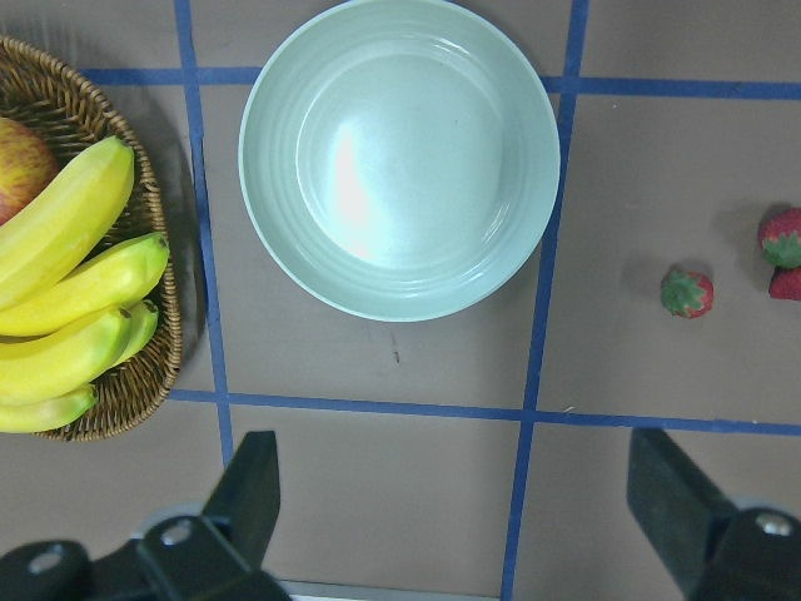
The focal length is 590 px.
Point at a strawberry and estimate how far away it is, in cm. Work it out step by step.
Position in the image: (688, 293)
Endpoints: (687, 271), (687, 317)
Span in the image = 317 - 271 = 46 px
Actual span ~ 3.0 cm
Distance from the camera = focal length * actual span / span in the image = 590 * 3.0 / 46 = 38.5 cm
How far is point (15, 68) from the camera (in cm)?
35.5
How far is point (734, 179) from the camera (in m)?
0.37
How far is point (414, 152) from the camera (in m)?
0.37
